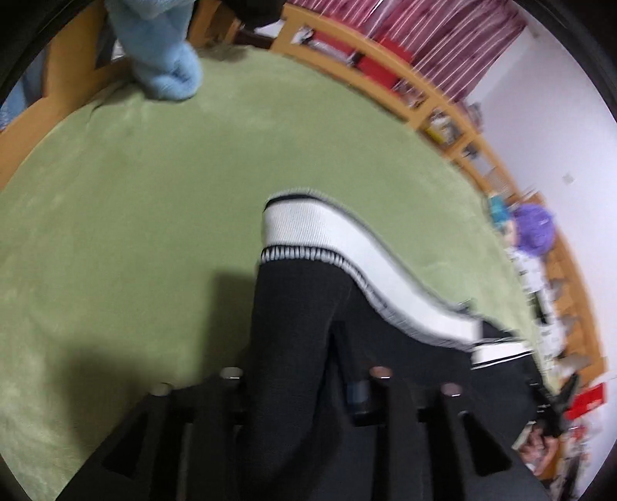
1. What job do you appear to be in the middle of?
You appear to be handling a black and white garment, perhaps to fold it or lay it out.
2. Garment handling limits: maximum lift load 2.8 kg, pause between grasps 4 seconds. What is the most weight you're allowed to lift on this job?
2.8 kg
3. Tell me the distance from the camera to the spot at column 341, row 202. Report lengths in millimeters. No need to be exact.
That's 313 millimeters.
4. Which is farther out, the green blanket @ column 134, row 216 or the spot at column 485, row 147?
The spot at column 485, row 147, I'd say.
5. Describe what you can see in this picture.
A black garment with white bands is held up by your gripper over a green-covered surface with a wooden rail around it, with pink striped curtains and assorted items in the background.
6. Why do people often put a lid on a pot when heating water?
A lid traps heat and steam, so the water boils faster.
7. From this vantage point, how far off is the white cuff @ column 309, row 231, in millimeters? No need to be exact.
It's about 128 millimeters away.
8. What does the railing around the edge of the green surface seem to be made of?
It seems to be made of light-coloured wood.
